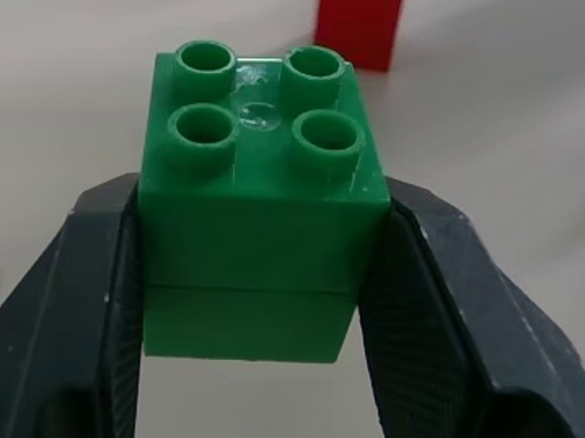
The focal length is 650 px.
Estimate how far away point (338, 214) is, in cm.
8.1
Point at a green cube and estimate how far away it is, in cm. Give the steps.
Pixel: (264, 201)
Edge pixels: (138, 196), (387, 208)
Apparent span = √((387 - 138)² + (208 - 196)²) = 249 px
Real span ≈ 3.1 cm
Depth = focal length · real span / apparent span = 650 · 3.1 / 249 = 8.1 cm
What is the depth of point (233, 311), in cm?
9.2
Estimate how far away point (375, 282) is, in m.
0.084
